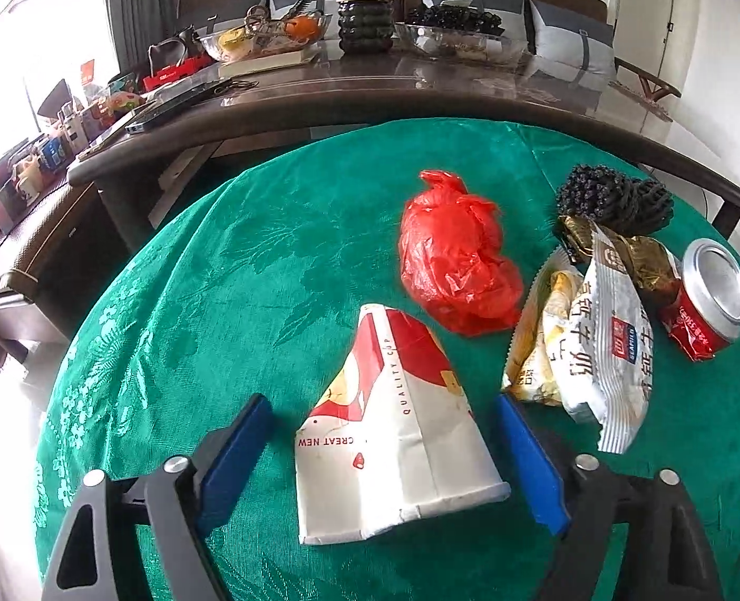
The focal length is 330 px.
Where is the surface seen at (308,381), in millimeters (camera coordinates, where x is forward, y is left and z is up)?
(122, 24, -31)

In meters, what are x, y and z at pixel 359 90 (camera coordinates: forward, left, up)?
(0.280, 0.013, 0.214)

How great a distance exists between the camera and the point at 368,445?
0.279ft

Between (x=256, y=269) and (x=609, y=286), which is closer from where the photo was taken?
(x=609, y=286)

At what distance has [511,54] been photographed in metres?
0.392

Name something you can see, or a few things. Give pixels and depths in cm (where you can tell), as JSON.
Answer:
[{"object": "plant pot", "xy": [366, 21]}, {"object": "dark counter", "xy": [384, 95], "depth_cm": 27.7}, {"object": "crumpled red plastic bag", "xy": [455, 258], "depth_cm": 12.2}, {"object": "green tablecloth", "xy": [236, 290], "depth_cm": 15.3}, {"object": "black beaded mat", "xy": [616, 200], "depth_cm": 13.7}, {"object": "crushed red cola can", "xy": [706, 301]}]

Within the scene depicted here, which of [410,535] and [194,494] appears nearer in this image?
[194,494]

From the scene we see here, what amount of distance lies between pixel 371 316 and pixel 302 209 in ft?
0.350

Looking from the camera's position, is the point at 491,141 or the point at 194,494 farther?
the point at 491,141

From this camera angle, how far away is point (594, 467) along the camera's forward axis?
2.35 inches

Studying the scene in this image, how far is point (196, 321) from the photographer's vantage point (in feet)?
0.464

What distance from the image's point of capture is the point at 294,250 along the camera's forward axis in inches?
6.66

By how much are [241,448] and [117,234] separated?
559 millimetres

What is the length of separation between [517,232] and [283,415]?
160 mm

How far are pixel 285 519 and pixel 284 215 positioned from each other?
163mm

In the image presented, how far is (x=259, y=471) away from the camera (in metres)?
0.099

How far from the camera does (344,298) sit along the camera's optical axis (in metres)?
0.147

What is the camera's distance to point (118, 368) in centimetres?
12.4
